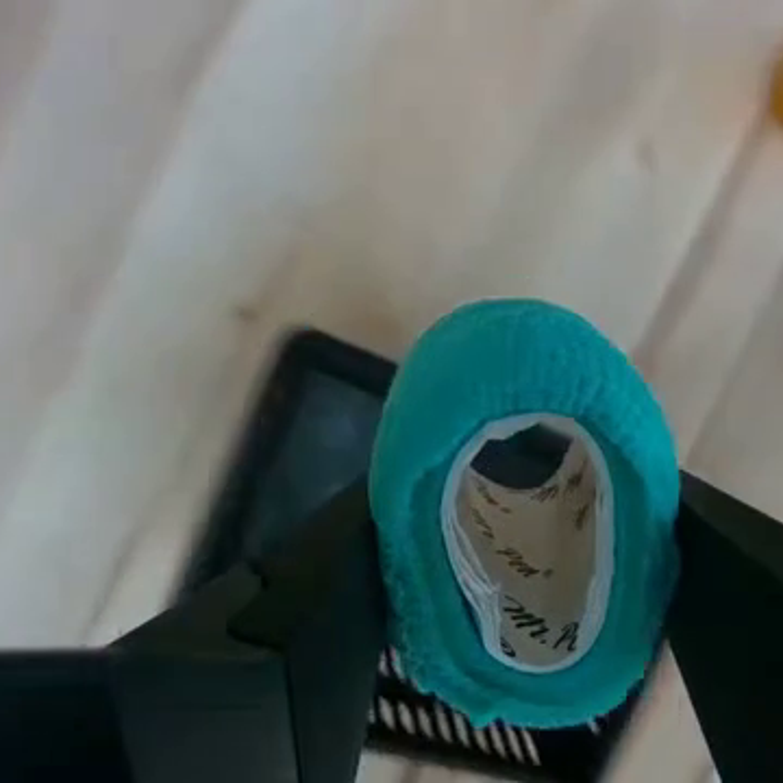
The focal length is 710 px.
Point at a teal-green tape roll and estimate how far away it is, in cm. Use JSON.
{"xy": [536, 566], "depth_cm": 11.0}
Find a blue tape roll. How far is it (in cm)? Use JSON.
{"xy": [510, 359], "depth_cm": 9.1}
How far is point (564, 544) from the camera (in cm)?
11.1
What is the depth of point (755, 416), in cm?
29.6
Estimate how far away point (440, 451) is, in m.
0.090
